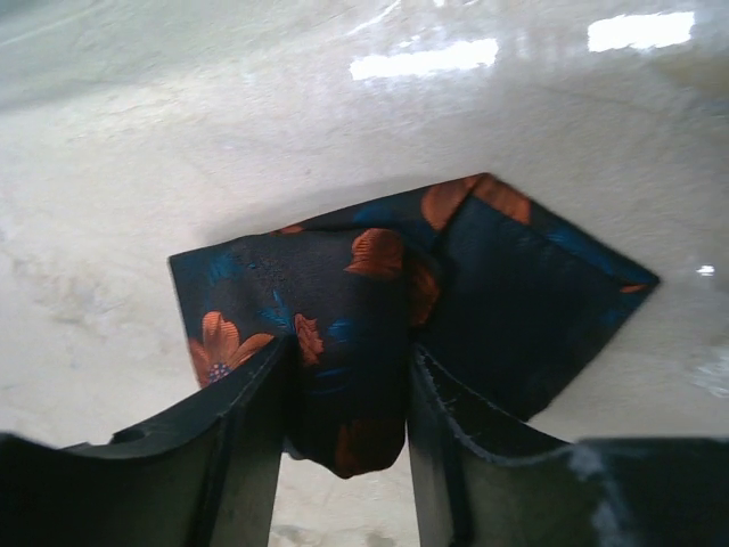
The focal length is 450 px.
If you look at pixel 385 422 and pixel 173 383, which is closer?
pixel 385 422

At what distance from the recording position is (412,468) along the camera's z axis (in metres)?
0.12

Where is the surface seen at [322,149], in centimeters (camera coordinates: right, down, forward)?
(-1.6, -4.3, 14.9)

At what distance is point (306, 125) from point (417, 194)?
1.76 inches

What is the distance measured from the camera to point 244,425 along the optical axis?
0.297 ft

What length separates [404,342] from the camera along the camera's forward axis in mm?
133

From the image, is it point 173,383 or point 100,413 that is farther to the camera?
point 100,413

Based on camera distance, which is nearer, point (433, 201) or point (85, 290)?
point (433, 201)

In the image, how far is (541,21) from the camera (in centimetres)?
11.1

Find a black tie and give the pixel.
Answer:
(342, 285)

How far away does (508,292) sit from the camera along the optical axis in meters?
0.13

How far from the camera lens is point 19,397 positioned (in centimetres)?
31.8

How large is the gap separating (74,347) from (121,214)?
0.11m

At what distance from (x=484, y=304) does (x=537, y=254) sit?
2.2 centimetres

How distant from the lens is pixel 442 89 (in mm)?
126

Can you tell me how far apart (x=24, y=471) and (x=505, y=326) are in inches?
4.79

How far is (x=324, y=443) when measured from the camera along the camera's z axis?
134 millimetres

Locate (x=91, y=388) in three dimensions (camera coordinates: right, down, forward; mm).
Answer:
(-171, 68, 268)
